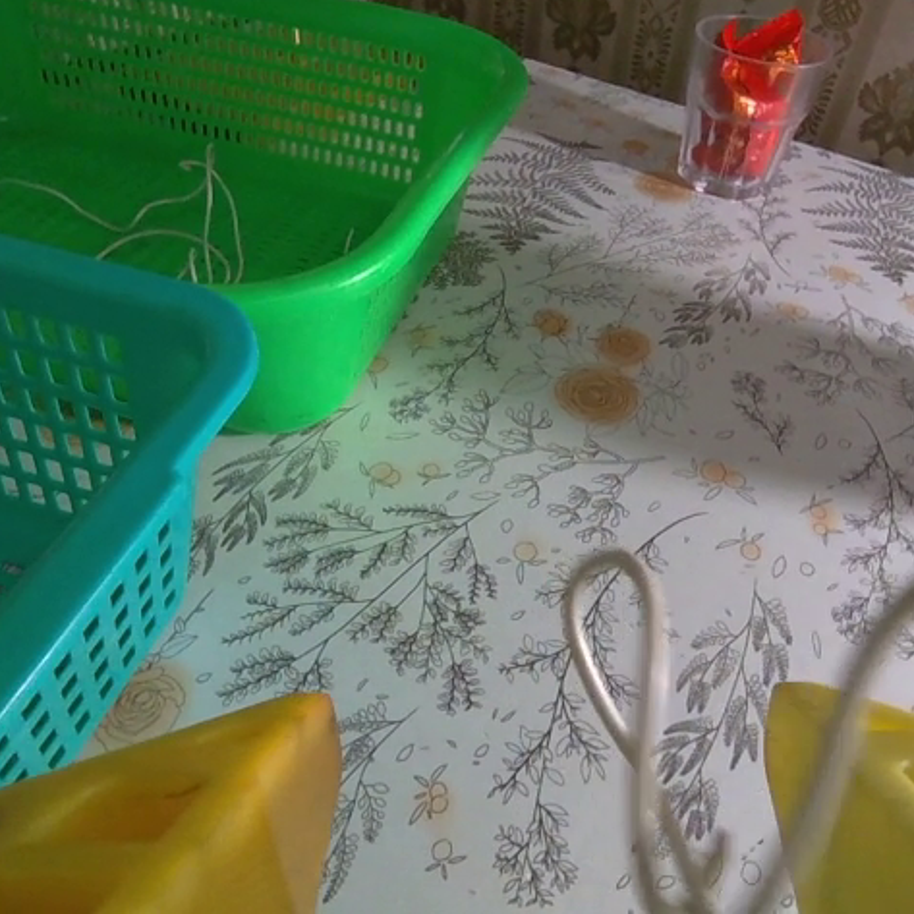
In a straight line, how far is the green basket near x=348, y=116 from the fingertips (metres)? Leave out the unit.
0.42
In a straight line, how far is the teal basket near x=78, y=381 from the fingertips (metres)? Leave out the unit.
0.20
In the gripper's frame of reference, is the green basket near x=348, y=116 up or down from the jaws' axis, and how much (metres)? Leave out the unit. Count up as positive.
0.06
